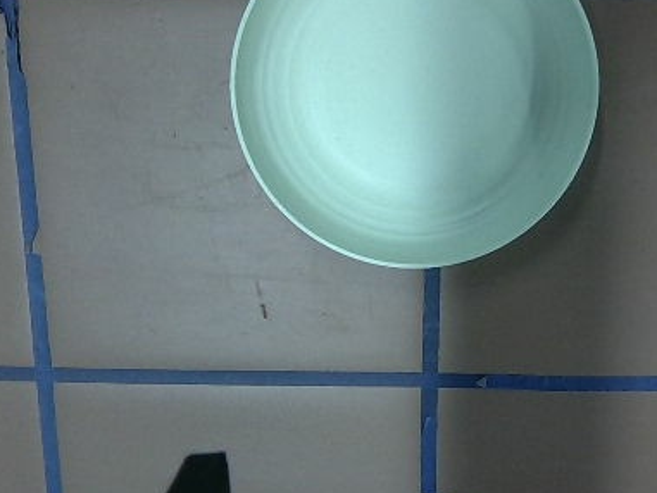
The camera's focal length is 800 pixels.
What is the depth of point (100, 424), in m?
0.511
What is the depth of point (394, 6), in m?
0.445
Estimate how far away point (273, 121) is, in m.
0.450
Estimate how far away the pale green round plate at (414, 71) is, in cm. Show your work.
True size ≈ 19.8 cm
Edges: (231, 83), (597, 83)
Apparent size = 597 − 231 = 366 px
Distance = focal length × true size / apparent size = 800 × 19.8 / 366 = 43.3 cm
